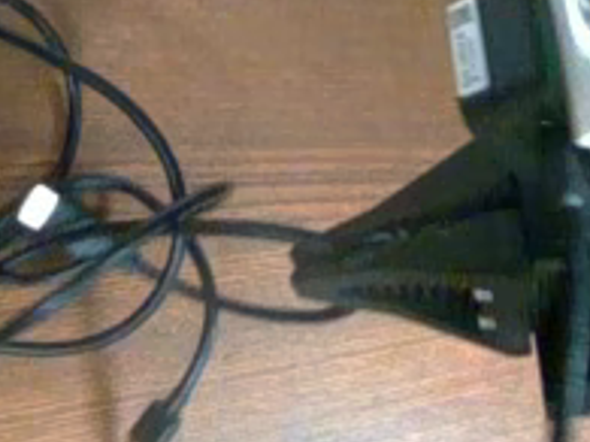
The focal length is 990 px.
lens-to-spot at pixel <564, 134> distance: 22.9 cm.
estimated depth of the spot at pixel <77, 7>: 43.4 cm.
depth reading for the spot at pixel <276, 137>: 48.6 cm.
the spot at pixel <428, 198>-the spot at pixel <164, 401> closer to camera: The spot at pixel <428, 198>.
